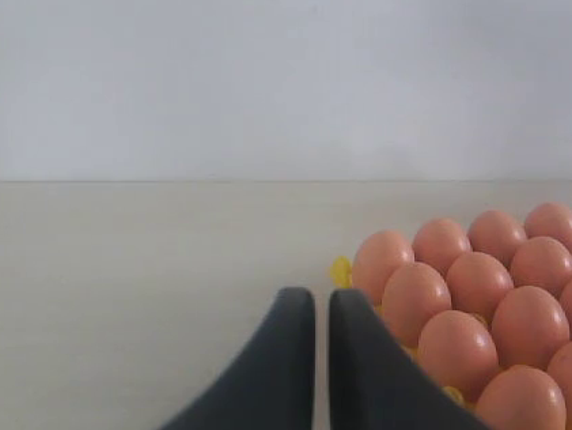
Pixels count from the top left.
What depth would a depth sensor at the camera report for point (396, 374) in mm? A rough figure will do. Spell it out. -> Eighty-five millimetres
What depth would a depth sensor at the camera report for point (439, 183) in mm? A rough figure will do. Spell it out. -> Six hundred ninety-two millimetres
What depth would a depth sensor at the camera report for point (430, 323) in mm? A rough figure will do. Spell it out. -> Three hundred sixty-three millimetres
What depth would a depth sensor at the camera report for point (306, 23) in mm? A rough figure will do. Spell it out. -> Six hundred two millimetres
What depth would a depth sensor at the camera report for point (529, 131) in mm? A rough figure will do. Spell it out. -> Six hundred sixty-seven millimetres
